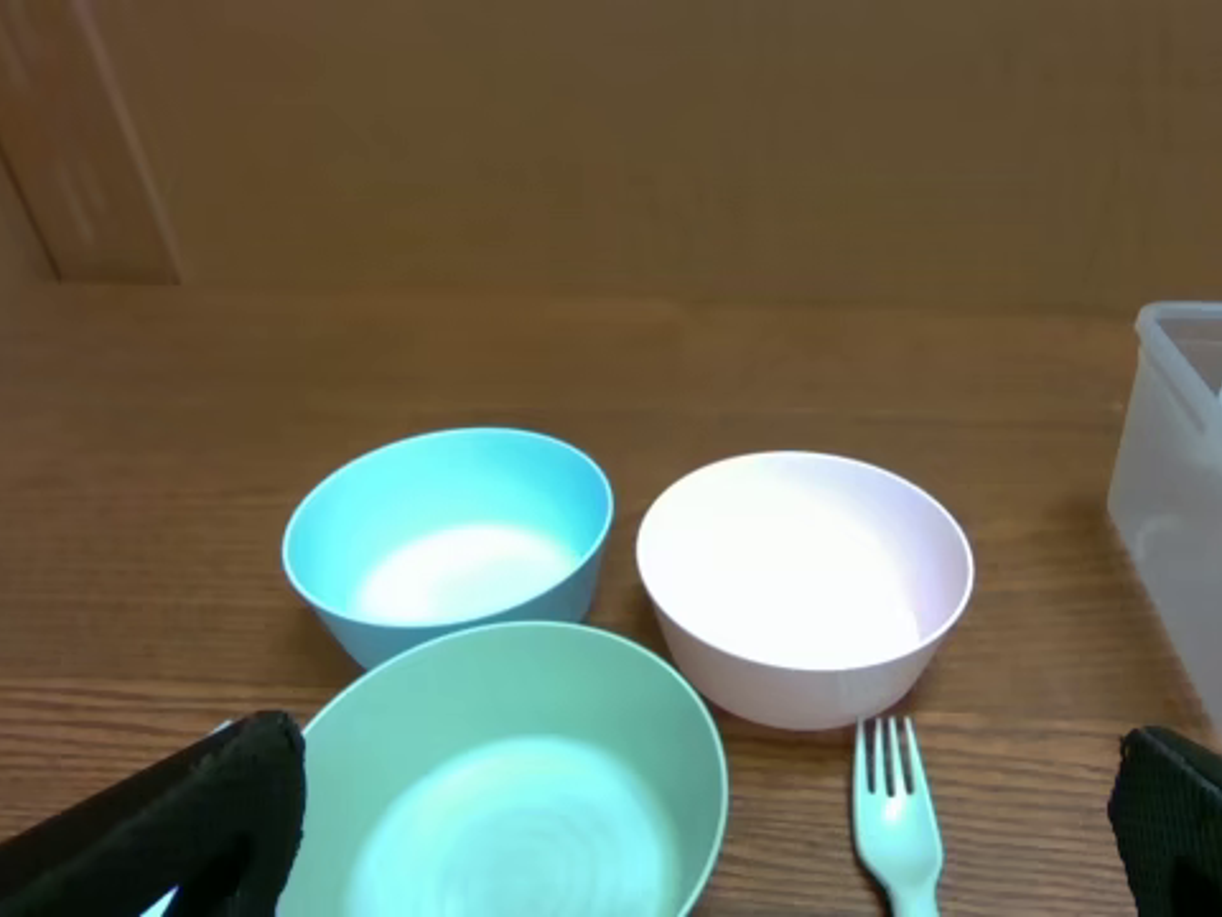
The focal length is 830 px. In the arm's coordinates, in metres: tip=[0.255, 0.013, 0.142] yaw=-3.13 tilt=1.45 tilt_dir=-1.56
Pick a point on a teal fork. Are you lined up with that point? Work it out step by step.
Teal fork: pixel (897, 824)
Where the gripper would land if lowered straight down: below the image
Gap right in the image ≈ 0.058 m
Gap up in the image ≈ 0.086 m
Image right, in the arm's axes = (cos(yaw), sin(yaw)) = (cos(-3.13), sin(-3.13)) = (-1.000, -0.012)
Image up, in the arm's axes = (-sin(yaw), cos(yaw)) = (0.012, -1.000)
Move = gap right * image right + gap up * image up = 0.058 * (-1.000, -0.012) + 0.086 * (0.012, -1.000) = (-0.057, -0.087) m
New position = tip + move = (0.255, 0.013) + (-0.057, -0.087) = (0.198, -0.074) m
Distance to move = sqrt((-0.057)^2 + (-0.087)^2) = 0.104 m
Lined up (within 0.02 m)? 0.104 >= 0.02, so no
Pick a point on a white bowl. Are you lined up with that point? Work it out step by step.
White bowl: pixel (805, 559)
Where the gripper would land if lowered straight down: below the image
Gap right in the image ≈ 0.039 m
Gap up in the image ≈ 0.205 m
Image right, in the arm's axes = (cos(yaw), sin(yaw)) = (cos(-3.13), sin(-3.13)) = (-1.000, -0.012)
Image up, in the arm's axes = (-sin(yaw), cos(yaw)) = (0.012, -1.000)
Move = gap right * image right + gap up * image up = 0.039 * (-1.000, -0.012) + 0.205 * (0.012, -1.000) = (-0.037, -0.205) m
New position = tip + move = (0.255, 0.013) + (-0.037, -0.205) = (0.218, -0.192) m
Distance to move = sqrt((-0.037)^2 + (-0.205)^2) = 0.208 m
Lined up (within 0.02 m)? 0.208 >= 0.02, so no
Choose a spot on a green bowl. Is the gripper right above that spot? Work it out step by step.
Green bowl: pixel (518, 780)
Where the gripper would land if lowered straight down: below the image
Gap right in the image ≈ -0.059 m
Gap up in the image ≈ 0.103 m
Image right, in the arm's axes = (cos(yaw), sin(yaw)) = (cos(-3.13), sin(-3.13)) = (-1.000, -0.012)
Image up, in the arm's axes = (-sin(yaw), cos(yaw)) = (0.012, -1.000)
Move = gap right * image right + gap up * image up = -0.059 * (-1.000, -0.012) + 0.103 * (0.012, -1.000) = (0.060, -0.102) m
New position = tip + move = (0.255, 0.013) + (0.060, -0.102) = (0.315, -0.089) m
Distance to move = sqrt(0.060^2 + (-0.102)^2) = 0.118 m
Lined up (within 0.02 m)? 0.118 >= 0.02, so no
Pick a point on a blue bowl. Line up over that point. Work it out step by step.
Blue bowl: pixel (444, 538)
Where the gripper would land if lowered straight down: below the image
Gap right in the image ≈ -0.115 m
Gap up in the image ≈ 0.220 m
Image right, in the arm's axes = (cos(yaw), sin(yaw)) = (cos(-3.13), sin(-3.13)) = (-1.000, -0.012)
Image up, in the arm's axes = (-sin(yaw), cos(yaw)) = (0.012, -1.000)
Move = gap right * image right + gap up * image up = -0.115 * (-1.000, -0.012) + 0.220 * (0.012, -1.000) = (0.118, -0.219) m
New position = tip + move = (0.255, 0.013) + (0.118, -0.219) = (0.373, -0.206) m
Distance to move = sqrt(0.118^2 + (-0.219)^2) = 0.249 m
Lined up to begin with (within 0.02 m)? 0.249 >= 0.02, so no
